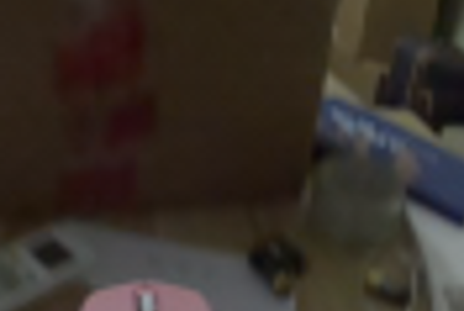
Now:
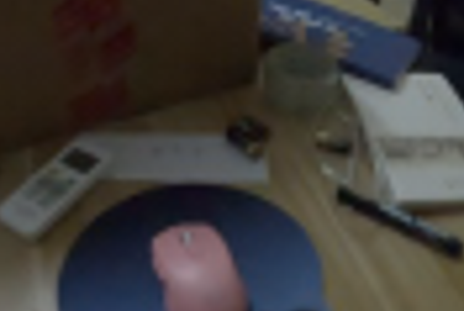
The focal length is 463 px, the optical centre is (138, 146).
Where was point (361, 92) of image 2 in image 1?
[426, 226]
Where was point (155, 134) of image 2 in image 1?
[159, 241]
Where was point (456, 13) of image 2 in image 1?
out of view
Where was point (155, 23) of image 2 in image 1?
[184, 98]
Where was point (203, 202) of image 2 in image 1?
out of view
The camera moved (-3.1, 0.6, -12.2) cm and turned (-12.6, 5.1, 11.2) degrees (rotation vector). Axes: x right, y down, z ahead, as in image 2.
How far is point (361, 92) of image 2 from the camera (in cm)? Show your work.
In image 1: (426, 226)
Lens distortion: too large to triangulate
Depth by eye: about 55.3 cm
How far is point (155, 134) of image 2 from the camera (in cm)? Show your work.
In image 1: (159, 241)
Lens distortion: small
Corrected for the turn = (159, 241) rotated by (12.6, -5.1, -11.2) degrees = (126, 137)
Shift in x = 126 - 155 = -29 px
Pixels from centre = 126 - 138 = -12 px
Depth = (focal length * move right - pixels from centre * move ahead) / shift = (463 * (-3.1) - (-12) * (-12.2)) / (-29) = (-1435.3 - 146.4) / (-29) = -1581.7 / (-29) = 54.5 cm
